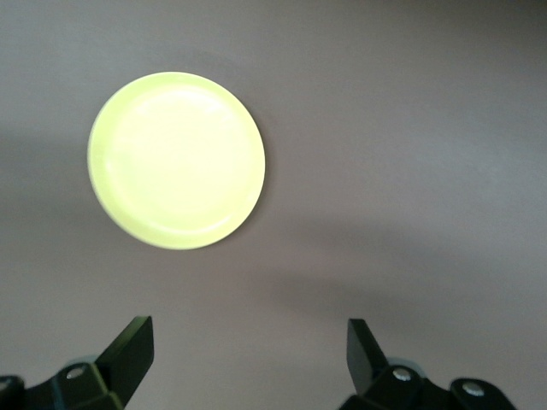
### Is point (373, 32) nearer the camera than point (114, 377) is? Answer yes or no.
no

### What depth would a depth sensor at the camera report for point (372, 244)?
Point (372, 244) sits about 15.1 in away.

### Could you tell me how far apart point (515, 43) and point (232, 244) really are?
About 14.8 in, straight-line.

### From where this photo was taken, how far away is point (232, 244)?
Looks like 15.0 in.

### Roughly how far is point (373, 333) from point (373, 32) in the actual scene?
It's about 13.5 in.

### Could you estimate how far point (373, 333) is from the camera?
It's 15.8 in away.

